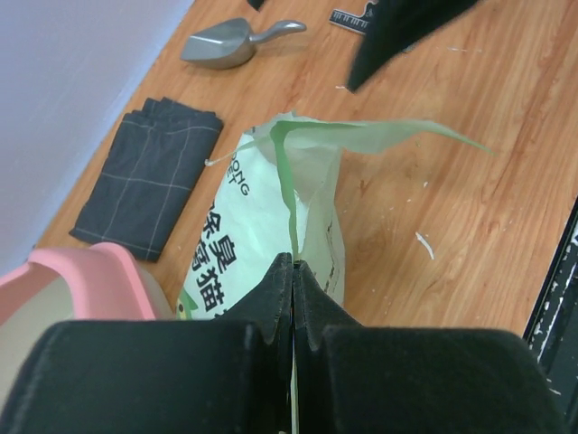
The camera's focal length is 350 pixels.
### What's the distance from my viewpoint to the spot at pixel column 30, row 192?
Close to 605 millimetres.

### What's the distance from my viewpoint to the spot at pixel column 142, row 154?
Close to 556 millimetres.

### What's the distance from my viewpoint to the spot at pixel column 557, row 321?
Close to 311 millimetres.

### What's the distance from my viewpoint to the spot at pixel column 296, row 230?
Close to 184 millimetres.

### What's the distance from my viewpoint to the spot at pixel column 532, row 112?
Close to 381 millimetres.

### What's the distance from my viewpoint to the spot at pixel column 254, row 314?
Close to 85 millimetres.

